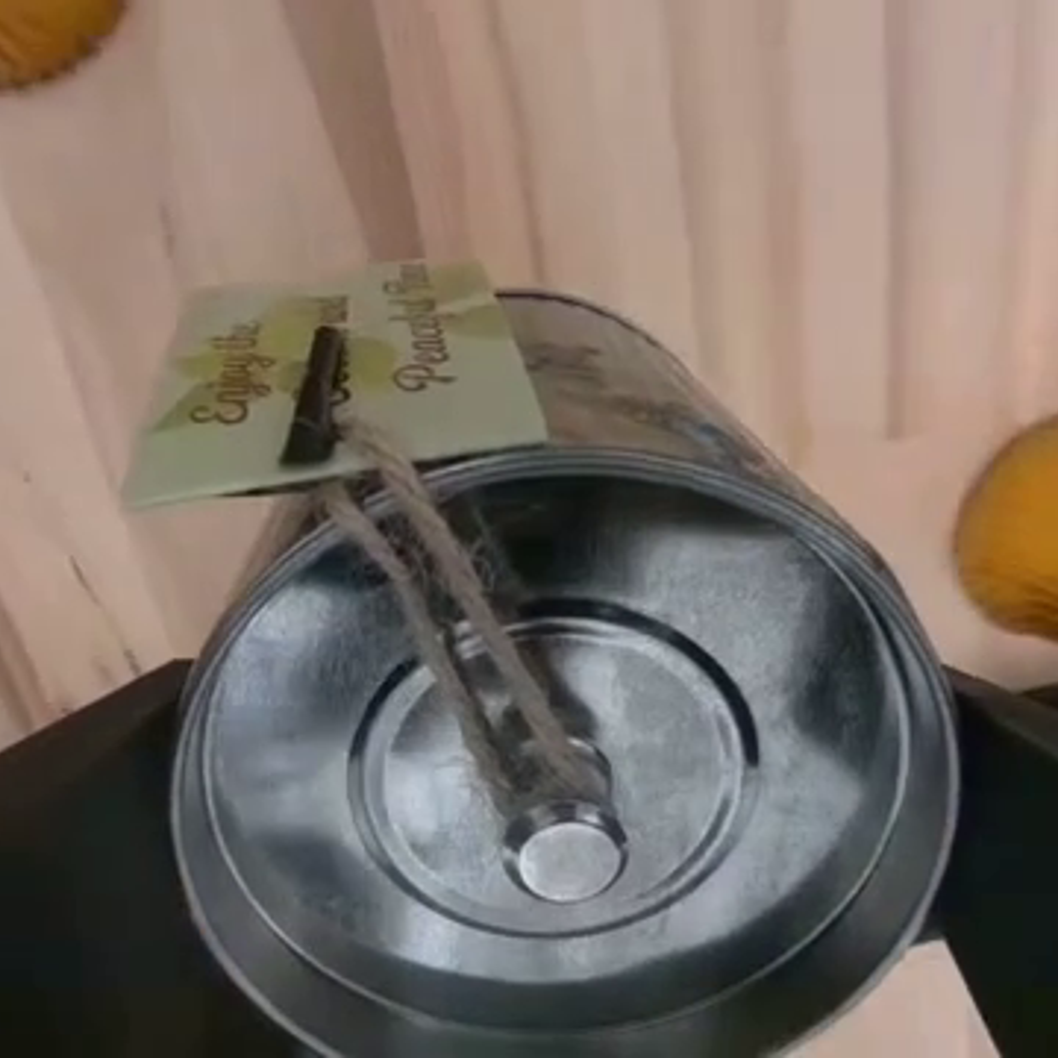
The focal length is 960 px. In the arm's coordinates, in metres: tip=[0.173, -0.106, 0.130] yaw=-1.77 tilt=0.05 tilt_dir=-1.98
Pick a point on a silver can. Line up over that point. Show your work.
Silver can: at (565, 794)
Spot straight below the gripper: (542, 696)
Gap right in the picture ~ 0.000 m
Gap up in the picture ~ 0.001 m
Picture right, in the arm's axes = (cos(yaw), sin(yaw)) = (cos(-1.77), sin(-1.77)) = (-0.198, -0.980)
Picture up, in the arm's axes = (-sin(yaw), cos(yaw)) = (0.980, -0.198)
Move = gap right * picture right + gap up * picture up = 0.000 * (-0.198, -0.980) + 0.001 * (0.980, -0.198) = (0.001, 0.000) m
New position = tip + move = (0.173, -0.106) + (0.001, 0.000) = (0.174, -0.106) m
Distance to move = sqrt(0.001**2 + 0.000**2) = 0.001 m
Lined up before the move (within 0.02 m)? 0.001 < 0.02, so yes
